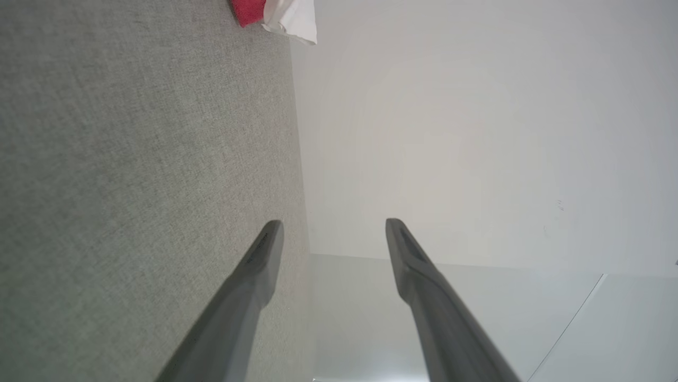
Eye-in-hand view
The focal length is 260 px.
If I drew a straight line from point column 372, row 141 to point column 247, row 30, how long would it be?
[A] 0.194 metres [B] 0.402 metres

B

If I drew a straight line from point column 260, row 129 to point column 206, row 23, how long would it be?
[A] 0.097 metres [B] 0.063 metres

A

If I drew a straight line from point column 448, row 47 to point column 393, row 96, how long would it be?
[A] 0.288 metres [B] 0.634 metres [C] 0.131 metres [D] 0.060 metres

C

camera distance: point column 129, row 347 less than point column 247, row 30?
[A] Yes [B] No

A

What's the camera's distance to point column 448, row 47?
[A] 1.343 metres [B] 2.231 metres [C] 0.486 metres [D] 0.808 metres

C

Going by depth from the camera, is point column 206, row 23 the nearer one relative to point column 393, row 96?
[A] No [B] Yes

B

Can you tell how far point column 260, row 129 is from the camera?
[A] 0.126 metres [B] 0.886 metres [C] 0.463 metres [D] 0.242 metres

D

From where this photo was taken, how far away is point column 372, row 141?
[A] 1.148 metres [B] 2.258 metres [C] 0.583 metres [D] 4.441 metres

C

